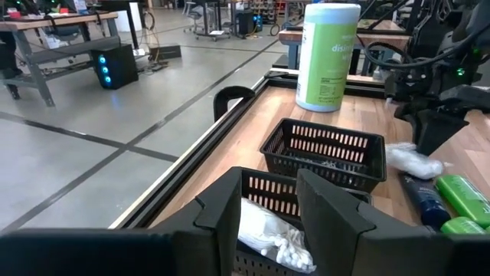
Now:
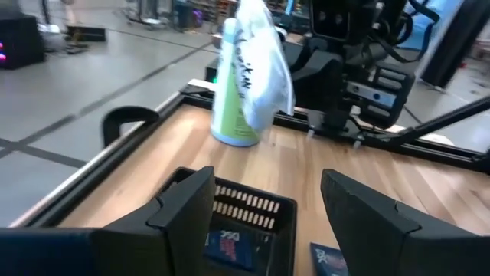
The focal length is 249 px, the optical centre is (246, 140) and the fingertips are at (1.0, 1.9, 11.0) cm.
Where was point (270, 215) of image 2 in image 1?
[360, 150]
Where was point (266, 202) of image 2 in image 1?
[355, 139]
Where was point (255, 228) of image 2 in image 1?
[347, 161]
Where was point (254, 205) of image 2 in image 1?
[346, 143]
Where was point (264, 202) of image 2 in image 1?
[354, 139]
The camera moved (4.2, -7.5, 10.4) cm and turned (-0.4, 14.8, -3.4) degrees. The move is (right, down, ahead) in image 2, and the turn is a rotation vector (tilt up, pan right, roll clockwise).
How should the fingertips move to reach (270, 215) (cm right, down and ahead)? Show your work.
Same point in image 1: (360, 150)
Lens distortion: small
With the camera's turn undone = (360, 150) rotated by (0.4, -14.8, 3.4) degrees = (288, 152)
Disparity in y = 152 - 215 = -63 px
Pixels from centre = 152 - 140 = 12 px
Depth = (focal length * move down - pixels from centre * move ahead) / disparity = (249 * (-7.5) - 12 * 10.4) / (-63) = (-1867.5 - 124.8) / (-63) = -1992.3 / (-63) = 31.6 cm
Right of the camera = (x - centre x) * depth / focal length = (270 - 246) * 31.6 / 249 = 3.0 cm
Down from the camera = (y - centre y) * depth / focal length = (215 - 140) * 31.6 / 249 = 9.5 cm
From the fingertips = (right, down, depth) - fingertips = (3.0, 9.5, 31.6) - (1.0, 1.9, 11.0) = (2.0, 7.6, 20.6) cm
Between the fingers? no
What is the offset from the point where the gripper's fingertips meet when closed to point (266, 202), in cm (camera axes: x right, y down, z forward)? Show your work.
Same point in image 1: (355, 139)
Lens distortion: small
With the camera's turn undone = (355, 139) rotated by (0.4, -14.8, 3.4) degrees = (285, 142)
Disparity in y = 142 - 202 = -60 px
Pixels from centre = 142 - 140 = 2 px
Depth = (focal length * move down - pixels from centre * move ahead) / disparity = (249 * (-7.5) - 2 * 10.4) / (-60) = (-1867.5 - 20.8) / (-60) = -1888.3 / (-60) = 31.5 cm
Right of the camera = (x - centre x) * depth / focal length = (266 - 246) * 31.5 / 249 = 2.5 cm
Down from the camera = (y - centre y) * depth / focal length = (202 - 140) * 31.5 / 249 = 7.8 cm
From the fingertips = (right, down, depth) - fingertips = (2.5, 7.8, 31.5) - (1.0, 1.9, 11.0) = (1.5, 5.9, 20.5) cm
Between the fingers? no
